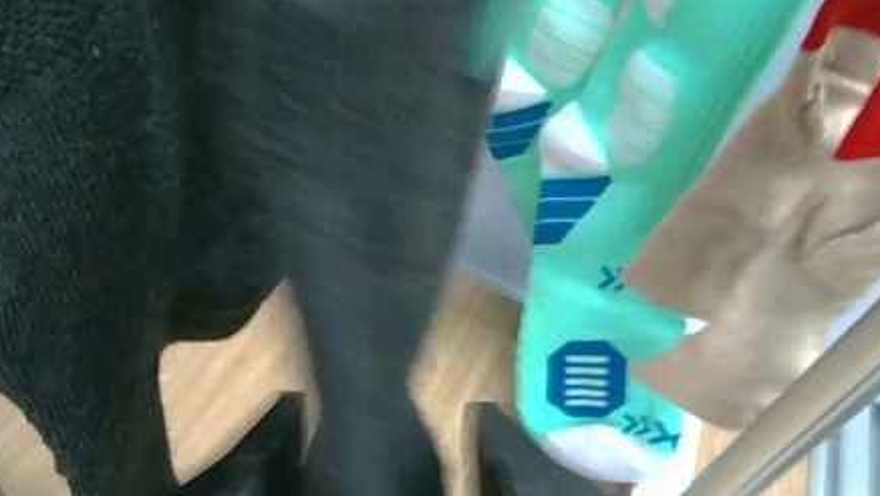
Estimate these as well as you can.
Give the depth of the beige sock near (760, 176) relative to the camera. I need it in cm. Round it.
29cm, roughly.
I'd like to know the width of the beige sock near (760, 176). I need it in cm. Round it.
Around 3cm, I'd say.
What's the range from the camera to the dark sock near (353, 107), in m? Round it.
It's about 0.11m away.
